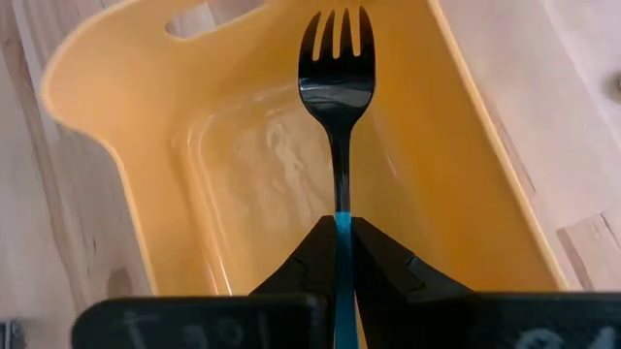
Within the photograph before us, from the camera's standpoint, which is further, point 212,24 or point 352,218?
point 212,24

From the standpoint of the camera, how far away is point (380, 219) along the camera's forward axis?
170 mm

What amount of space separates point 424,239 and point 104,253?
0.19 meters

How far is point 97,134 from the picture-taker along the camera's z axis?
5.21 inches

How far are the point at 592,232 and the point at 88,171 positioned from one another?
29.0 centimetres

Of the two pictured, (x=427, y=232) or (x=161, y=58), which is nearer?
(x=161, y=58)

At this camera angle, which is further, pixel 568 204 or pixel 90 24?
pixel 568 204

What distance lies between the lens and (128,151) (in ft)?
0.47

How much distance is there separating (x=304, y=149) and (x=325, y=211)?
37 mm

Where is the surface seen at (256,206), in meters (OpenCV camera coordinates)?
(-0.034, 0.018, 0.180)

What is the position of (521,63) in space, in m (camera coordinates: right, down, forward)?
(0.113, -0.061, 0.171)

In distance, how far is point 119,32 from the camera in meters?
0.12

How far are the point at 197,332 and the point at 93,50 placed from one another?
131 mm

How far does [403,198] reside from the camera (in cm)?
16.9

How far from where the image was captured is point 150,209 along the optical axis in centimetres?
14.4

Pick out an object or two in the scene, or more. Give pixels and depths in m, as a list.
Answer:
- blue-handled fork (336, 87): 0.098 m

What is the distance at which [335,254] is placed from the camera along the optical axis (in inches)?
3.00

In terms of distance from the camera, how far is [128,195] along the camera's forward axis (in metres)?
0.14
